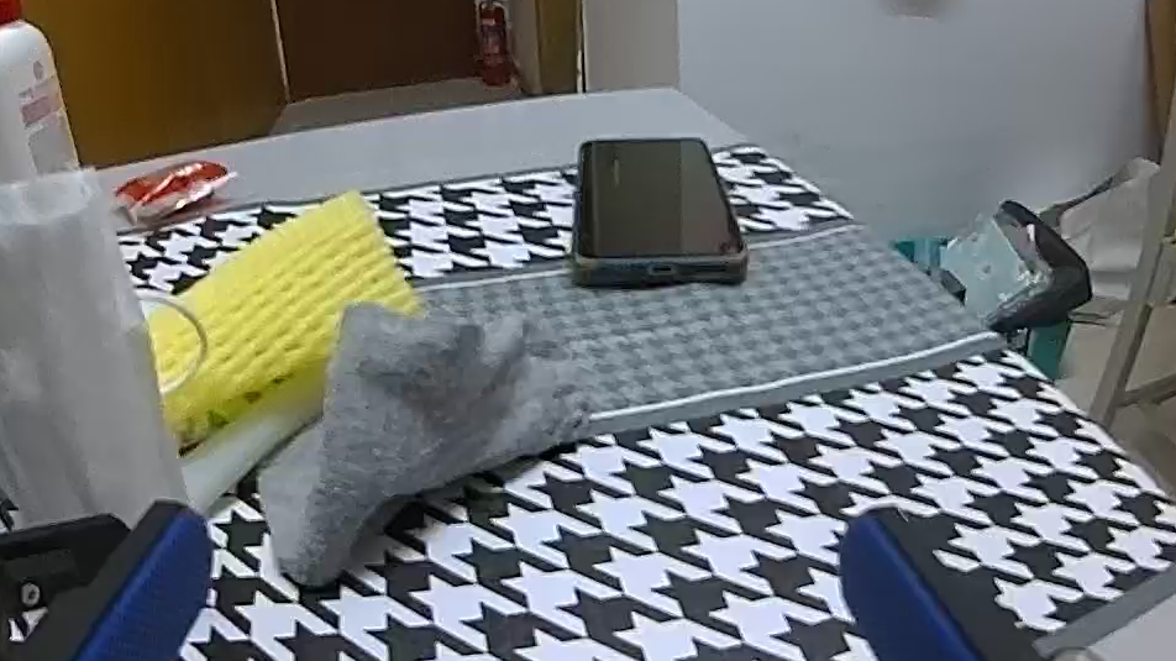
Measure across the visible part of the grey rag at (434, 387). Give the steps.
Actual size ~ 10.2 cm
Edges: (259, 492), (536, 327)
Size in pixels = sqrt((536 - 259)**2 + (492 - 327)**2) = 322 px
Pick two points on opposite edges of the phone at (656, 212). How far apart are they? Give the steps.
Actual size ~ 7.6 cm
Edges: (576, 212), (733, 212)
Size in pixels = 733 - 576 = 157 px
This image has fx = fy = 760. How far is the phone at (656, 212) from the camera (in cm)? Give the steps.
Distance from the camera = focal length * actual size / size in pixels = 760 * 7.6 / 157 = 36.8 cm
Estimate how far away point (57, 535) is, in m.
0.14
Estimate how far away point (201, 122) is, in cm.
238.0
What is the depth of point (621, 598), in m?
0.18
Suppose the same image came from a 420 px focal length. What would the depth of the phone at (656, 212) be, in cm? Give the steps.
Distance from the camera = focal length * actual size / size in pixels = 420 * 7.6 / 157 = 20.3 cm
